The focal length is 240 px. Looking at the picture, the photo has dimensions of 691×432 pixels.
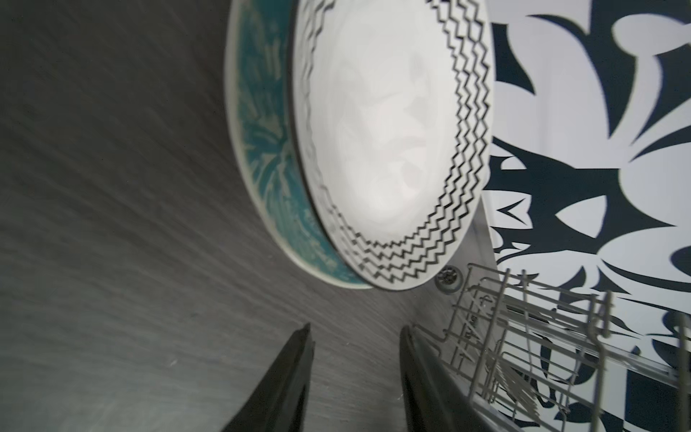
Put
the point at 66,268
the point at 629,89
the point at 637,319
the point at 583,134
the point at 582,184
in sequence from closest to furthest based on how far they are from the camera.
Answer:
the point at 66,268 → the point at 629,89 → the point at 583,134 → the point at 582,184 → the point at 637,319

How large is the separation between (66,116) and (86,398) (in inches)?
4.05

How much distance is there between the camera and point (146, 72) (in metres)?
0.099

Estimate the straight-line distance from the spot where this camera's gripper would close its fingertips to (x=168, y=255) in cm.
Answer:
9.1

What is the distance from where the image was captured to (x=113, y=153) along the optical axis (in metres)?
0.094

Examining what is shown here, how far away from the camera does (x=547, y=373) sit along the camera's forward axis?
0.748 metres

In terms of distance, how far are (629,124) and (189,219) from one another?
0.458 metres

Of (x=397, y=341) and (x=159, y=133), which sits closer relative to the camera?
(x=159, y=133)

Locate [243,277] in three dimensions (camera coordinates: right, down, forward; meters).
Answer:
(-0.062, 0.037, 0.139)

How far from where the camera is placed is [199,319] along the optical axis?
0.124 metres

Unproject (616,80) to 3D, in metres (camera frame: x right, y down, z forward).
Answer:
(0.291, -0.131, 0.265)

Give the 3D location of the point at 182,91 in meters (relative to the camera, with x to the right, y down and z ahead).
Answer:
(-0.076, -0.049, 0.108)

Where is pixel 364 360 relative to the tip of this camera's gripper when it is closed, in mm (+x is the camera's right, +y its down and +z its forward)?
(12, 90, 142)

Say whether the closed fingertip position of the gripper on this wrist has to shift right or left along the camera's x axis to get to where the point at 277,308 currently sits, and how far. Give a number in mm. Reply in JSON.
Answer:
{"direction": "left", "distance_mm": 49}

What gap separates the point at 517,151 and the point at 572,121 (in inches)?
2.97

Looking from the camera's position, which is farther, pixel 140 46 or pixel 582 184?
pixel 582 184

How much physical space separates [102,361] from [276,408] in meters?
0.090

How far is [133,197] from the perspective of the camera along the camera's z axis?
10.0 cm

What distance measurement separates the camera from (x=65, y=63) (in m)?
0.083

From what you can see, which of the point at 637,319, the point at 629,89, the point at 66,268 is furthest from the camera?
the point at 637,319

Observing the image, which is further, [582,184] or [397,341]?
[582,184]

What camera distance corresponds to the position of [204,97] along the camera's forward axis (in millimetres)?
114

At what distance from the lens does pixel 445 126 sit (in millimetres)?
224

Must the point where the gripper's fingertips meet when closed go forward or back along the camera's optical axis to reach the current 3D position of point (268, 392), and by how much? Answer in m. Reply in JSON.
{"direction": "back", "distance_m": 0.029}

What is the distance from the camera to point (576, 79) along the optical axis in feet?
0.915

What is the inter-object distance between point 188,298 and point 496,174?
1.560 ft

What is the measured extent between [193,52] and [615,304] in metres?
0.898
